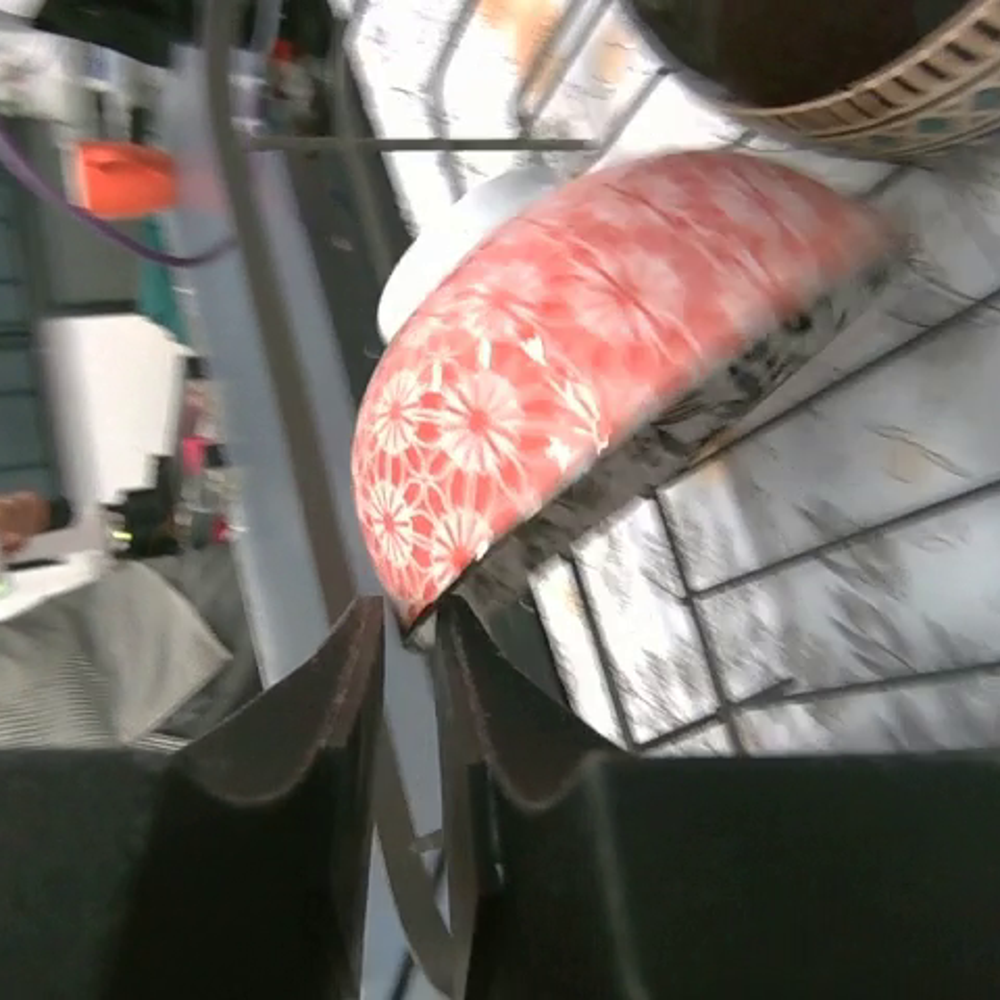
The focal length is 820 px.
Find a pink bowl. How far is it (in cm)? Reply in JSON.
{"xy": [628, 317], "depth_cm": 12.2}
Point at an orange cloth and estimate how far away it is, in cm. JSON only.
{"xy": [128, 182], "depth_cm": 88.0}
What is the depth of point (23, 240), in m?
2.330
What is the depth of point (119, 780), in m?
0.034
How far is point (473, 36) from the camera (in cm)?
31.4
